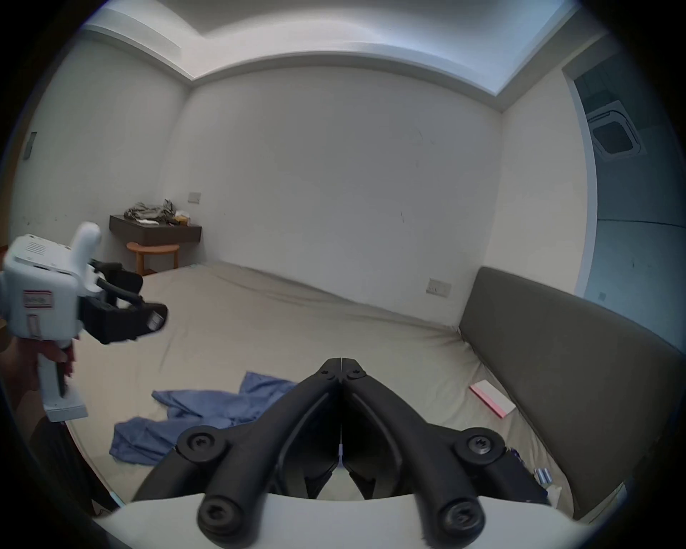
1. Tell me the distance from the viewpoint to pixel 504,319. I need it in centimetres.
Somewhere near 82.8cm.
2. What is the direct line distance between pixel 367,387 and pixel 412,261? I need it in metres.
~1.361m
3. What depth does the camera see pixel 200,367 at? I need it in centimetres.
Looks like 47.4cm.
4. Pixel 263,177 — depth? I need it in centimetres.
Estimated at 137.1cm.
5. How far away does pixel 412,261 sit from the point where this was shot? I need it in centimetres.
134.8cm.
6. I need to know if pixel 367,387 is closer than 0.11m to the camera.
yes
